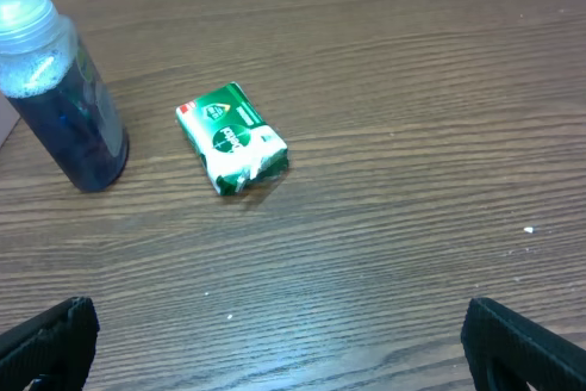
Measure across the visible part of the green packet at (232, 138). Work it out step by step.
Real size: about 5.2 cm
Edges: (200, 156), (264, 121)
Size in pixels = sqrt((264 - 200)^2 + (156 - 121)^2) = 73 px
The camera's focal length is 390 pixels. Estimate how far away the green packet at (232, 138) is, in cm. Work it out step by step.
Distance = focal length * real size / size in pixels = 390 * 5.2 / 73 = 27.8 cm
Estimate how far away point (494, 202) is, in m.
0.256
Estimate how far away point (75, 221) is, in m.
0.273
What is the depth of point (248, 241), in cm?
25.3
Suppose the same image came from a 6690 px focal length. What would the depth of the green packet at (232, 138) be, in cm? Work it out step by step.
Distance = focal length * real size / size in pixels = 6690 * 5.2 / 73 = 476.5 cm
